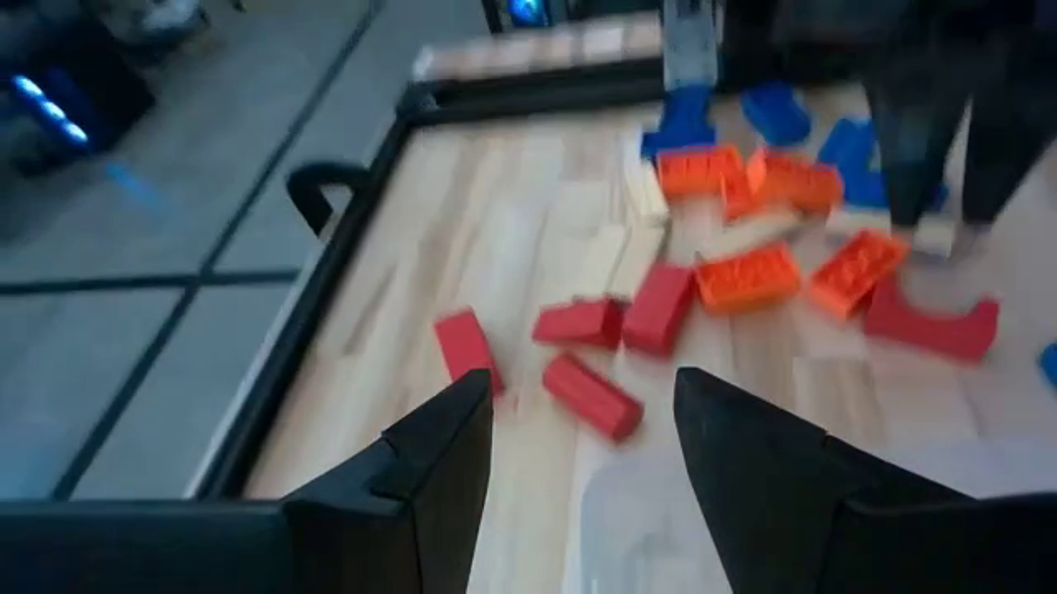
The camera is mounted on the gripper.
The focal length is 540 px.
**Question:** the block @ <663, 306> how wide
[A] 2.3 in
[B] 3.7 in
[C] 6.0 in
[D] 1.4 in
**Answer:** [D] 1.4 in

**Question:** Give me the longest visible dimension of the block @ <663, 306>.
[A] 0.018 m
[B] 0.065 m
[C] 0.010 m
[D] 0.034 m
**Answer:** [B] 0.065 m

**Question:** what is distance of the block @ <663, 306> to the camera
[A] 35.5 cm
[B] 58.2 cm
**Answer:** [A] 35.5 cm

